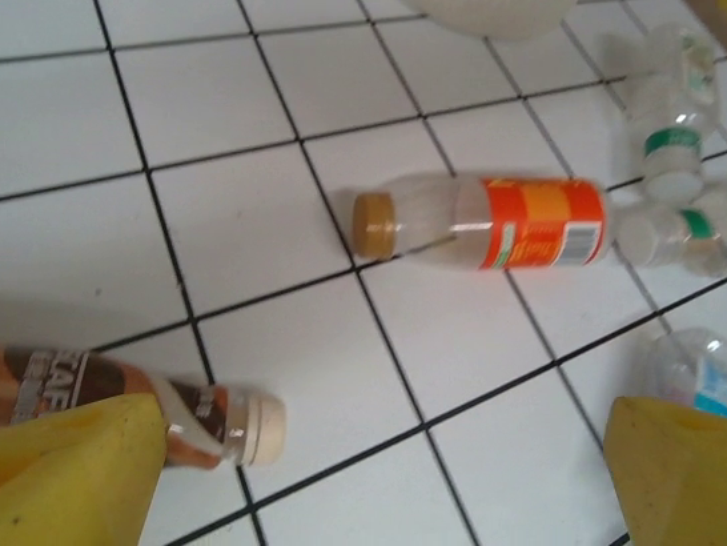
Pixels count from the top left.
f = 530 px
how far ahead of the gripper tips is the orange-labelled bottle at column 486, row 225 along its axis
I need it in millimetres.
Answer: 205 mm from the fingertips.
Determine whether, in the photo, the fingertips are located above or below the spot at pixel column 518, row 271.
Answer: The fingertips appear below the spot at pixel column 518, row 271 in the photo.
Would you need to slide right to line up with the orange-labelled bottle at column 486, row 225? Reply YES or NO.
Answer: YES
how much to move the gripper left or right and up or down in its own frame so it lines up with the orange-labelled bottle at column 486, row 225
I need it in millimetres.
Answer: Shift 61 mm to the right and 61 mm down.
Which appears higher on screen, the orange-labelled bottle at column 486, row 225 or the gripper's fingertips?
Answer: The orange-labelled bottle at column 486, row 225 is higher in the photo.
